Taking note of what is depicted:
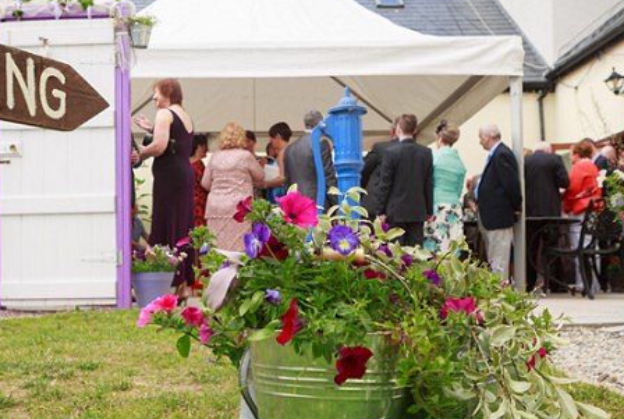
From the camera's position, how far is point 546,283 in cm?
789

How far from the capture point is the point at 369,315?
1.68m

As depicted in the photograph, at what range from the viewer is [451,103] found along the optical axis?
8281 millimetres

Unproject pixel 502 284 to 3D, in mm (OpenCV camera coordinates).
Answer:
(486, 197, 1926)

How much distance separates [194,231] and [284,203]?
24cm

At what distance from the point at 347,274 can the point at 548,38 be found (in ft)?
41.6

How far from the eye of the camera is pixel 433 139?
9.70m

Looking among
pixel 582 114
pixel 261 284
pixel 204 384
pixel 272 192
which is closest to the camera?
pixel 261 284

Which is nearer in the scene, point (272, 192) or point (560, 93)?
point (272, 192)

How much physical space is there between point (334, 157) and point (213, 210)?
5.17 ft

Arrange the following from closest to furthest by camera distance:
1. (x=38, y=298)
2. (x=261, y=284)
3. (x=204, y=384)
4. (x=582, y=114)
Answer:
1. (x=261, y=284)
2. (x=204, y=384)
3. (x=38, y=298)
4. (x=582, y=114)

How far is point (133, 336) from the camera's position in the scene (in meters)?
3.71

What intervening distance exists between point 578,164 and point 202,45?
401cm

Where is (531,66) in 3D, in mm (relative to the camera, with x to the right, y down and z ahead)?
(3707, -2437, 13032)

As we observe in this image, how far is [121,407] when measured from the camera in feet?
7.45

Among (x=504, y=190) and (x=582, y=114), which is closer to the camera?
(x=504, y=190)

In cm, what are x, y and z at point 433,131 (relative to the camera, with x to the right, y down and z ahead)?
(152, -98, 943)

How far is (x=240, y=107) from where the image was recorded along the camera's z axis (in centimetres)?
947

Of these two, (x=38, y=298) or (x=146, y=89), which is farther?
(x=146, y=89)

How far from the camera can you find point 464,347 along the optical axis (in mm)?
1732

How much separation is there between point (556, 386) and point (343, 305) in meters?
0.58

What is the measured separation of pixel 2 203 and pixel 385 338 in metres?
4.63

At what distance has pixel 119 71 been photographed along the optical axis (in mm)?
5654
